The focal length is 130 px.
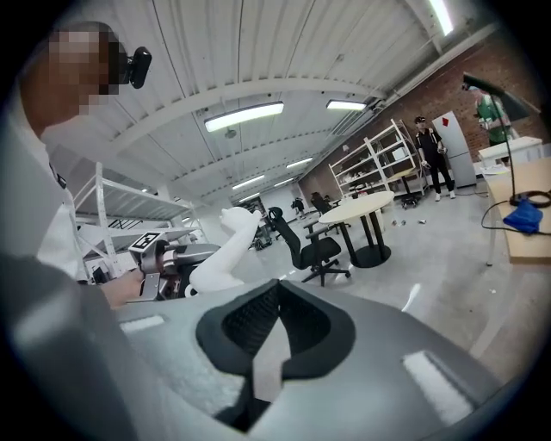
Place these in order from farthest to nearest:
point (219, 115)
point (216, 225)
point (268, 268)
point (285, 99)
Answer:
1. point (216, 225)
2. point (268, 268)
3. point (285, 99)
4. point (219, 115)

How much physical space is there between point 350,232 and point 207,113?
10.938 feet

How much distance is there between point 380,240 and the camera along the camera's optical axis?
1236 millimetres

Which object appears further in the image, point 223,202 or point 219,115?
point 223,202

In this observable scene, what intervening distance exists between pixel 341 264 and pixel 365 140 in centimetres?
343.6

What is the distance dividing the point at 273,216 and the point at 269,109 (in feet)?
5.041

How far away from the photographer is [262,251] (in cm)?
449.8

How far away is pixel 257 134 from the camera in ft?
8.629

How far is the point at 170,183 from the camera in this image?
2.461 metres

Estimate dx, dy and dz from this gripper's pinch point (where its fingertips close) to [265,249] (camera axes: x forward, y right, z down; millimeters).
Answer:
(4559, -453, 1158)

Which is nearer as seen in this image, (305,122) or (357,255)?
(357,255)

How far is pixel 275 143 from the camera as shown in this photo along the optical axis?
10.559 feet

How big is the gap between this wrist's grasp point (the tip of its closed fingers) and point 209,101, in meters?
1.979

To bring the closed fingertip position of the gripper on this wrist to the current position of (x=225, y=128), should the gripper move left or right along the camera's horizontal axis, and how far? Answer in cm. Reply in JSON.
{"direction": "left", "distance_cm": 93.2}

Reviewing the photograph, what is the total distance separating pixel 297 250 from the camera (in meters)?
1.389

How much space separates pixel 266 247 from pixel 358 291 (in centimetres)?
398.6

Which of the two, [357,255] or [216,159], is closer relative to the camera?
[357,255]

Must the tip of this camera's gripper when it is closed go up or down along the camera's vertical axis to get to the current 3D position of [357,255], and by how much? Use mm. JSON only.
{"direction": "down", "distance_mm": 493}

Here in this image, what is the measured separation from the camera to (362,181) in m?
4.039

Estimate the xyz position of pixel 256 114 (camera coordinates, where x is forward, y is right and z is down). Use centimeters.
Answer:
(156.4, -30.0, -144.0)

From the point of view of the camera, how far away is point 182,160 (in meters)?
2.177

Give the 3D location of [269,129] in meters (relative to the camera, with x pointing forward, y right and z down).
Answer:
(2.615, -0.186, -1.933)

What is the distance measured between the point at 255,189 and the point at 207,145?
3301mm

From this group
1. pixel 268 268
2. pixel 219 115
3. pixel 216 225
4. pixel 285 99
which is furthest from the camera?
pixel 216 225

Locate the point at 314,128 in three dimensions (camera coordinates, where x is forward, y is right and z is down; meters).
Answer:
(3.277, 1.042, -2.503)

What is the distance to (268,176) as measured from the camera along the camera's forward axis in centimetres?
511.1

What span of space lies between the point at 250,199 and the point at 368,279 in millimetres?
5030
